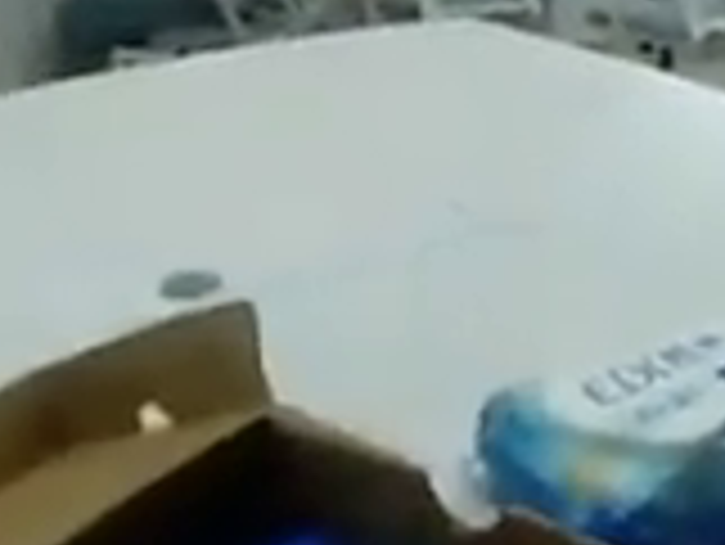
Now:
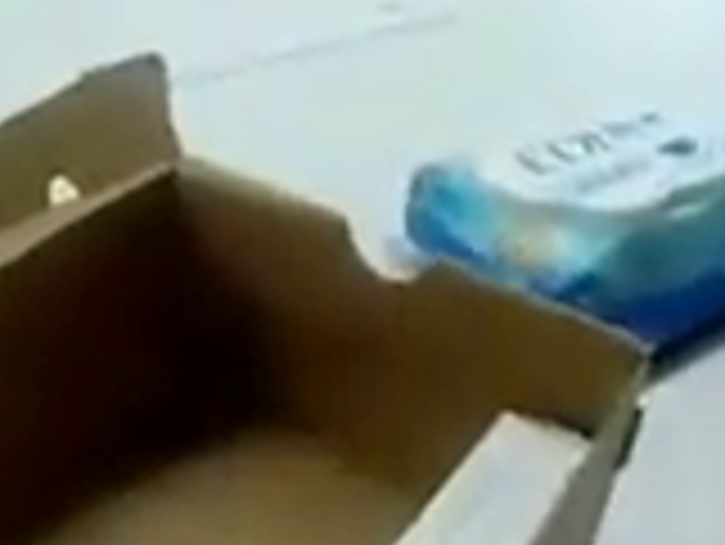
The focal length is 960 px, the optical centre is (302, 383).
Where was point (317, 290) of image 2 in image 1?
[399, 531]
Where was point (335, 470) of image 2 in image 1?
out of view
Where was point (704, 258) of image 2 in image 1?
out of view
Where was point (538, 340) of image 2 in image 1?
out of view
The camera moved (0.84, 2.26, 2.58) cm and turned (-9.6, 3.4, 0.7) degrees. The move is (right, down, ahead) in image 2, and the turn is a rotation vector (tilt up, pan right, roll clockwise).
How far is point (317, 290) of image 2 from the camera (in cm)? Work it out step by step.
Match in image 1: (399, 531)
Lens distortion: small
Without the rotation = (399, 531) rotated by (9.6, -3.4, -0.7) degrees = (342, 368)
Shift in y = 368 - 290 = 78 px
Pixels from centre = 368 - 383 = -15 px
Depth = (focal length * move down - pixels from centre * move ahead) / shift = (960 * 2.26 - (-15) * 2.58) / 78 = (2169.6 - (-38.7)) / 78 = 2208.3 / 78 = 28.3 cm
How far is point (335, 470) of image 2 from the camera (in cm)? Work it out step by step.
Match in image 1: out of view, so can't triangulate
Depth: about 30.5 cm
